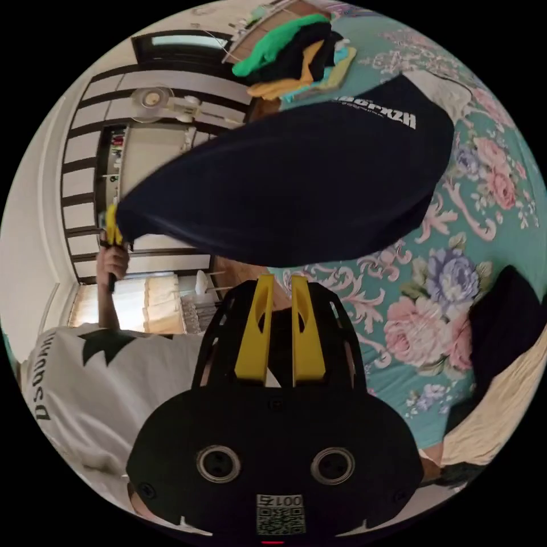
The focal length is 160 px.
Identify whichever of the point at 171,280 and the point at 411,256 lies farther from the camera. The point at 171,280
Going by depth from the camera, is the point at 311,276 the nearer one relative to the point at 148,279? (Y/N) Y
Is the point at 325,274 more than 0.3 m from where the picture was taken? (Y/N) Y
What's the z-distance of the point at 158,266 from the camera? 2.66 m
